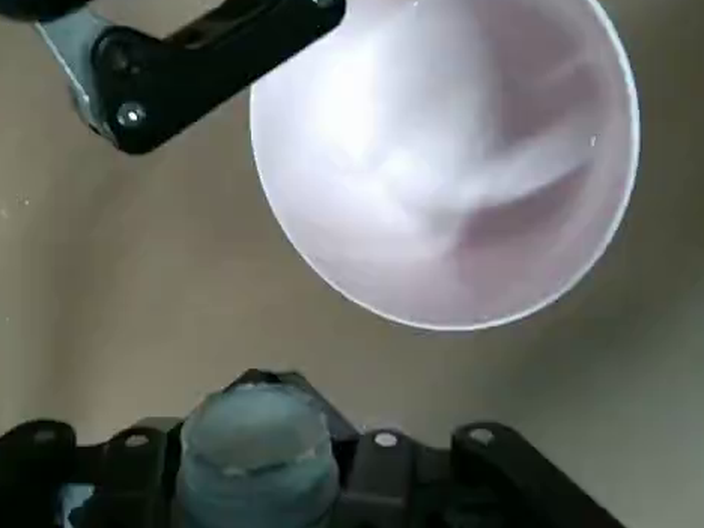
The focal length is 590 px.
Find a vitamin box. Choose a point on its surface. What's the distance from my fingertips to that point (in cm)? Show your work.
Where the fingertips would meet: pixel (277, 391), depth ≈ 15.6 cm
Vitamin box: pixel (254, 433), depth ≈ 9.9 cm
Ahead = object depth − fingertip depth = 9.9 − 15.6 = -5.7 cm
Right of the fingertips ≈ -0.1 cm
Down from the fingertips ≈ -1.1 cm
Total distance = √(ahead² + right² + down²) = √((-5.7)² + (-0.1)² + (-1.1)²) = 5.8 cm
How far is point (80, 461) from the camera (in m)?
0.102
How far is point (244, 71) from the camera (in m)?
0.123
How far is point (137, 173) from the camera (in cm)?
43.7
